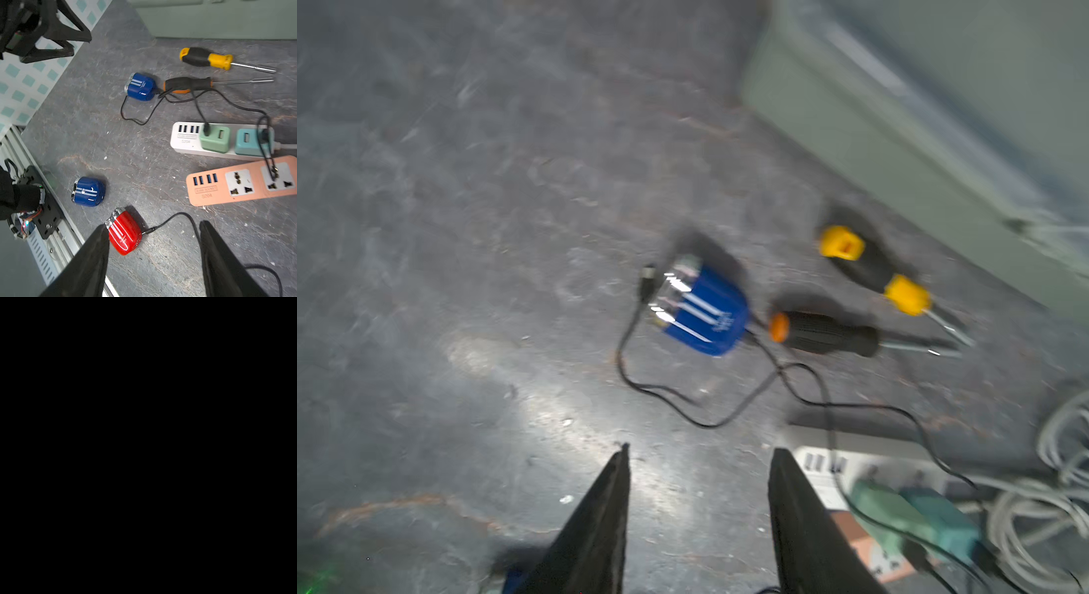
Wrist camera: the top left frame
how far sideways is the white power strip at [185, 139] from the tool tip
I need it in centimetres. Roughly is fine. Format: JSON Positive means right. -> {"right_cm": 6}
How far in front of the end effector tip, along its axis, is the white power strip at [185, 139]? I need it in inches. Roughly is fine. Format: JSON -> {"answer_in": 8}
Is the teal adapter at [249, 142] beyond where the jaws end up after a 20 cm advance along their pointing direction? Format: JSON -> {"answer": false}
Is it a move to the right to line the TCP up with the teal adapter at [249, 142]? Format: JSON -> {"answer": true}
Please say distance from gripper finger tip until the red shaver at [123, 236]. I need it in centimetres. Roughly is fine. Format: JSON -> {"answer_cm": 23}
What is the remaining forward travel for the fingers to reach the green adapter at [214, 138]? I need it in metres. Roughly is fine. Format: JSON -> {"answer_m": 0.15}
